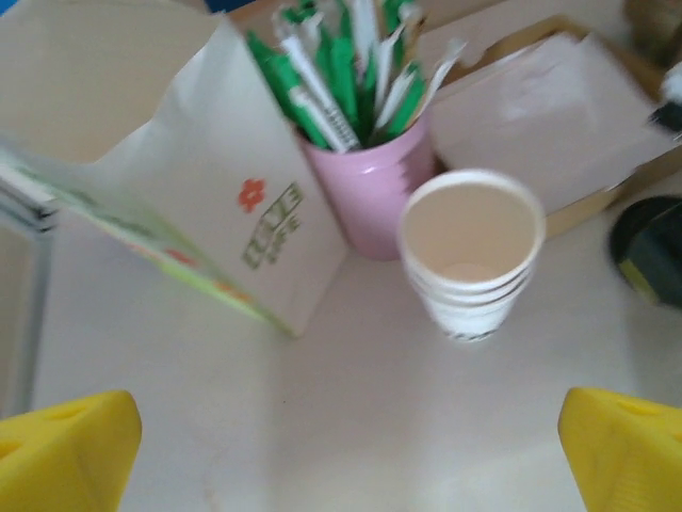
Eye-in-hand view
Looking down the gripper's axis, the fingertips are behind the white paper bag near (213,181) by 183 millimetres.
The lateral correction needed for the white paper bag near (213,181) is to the left.
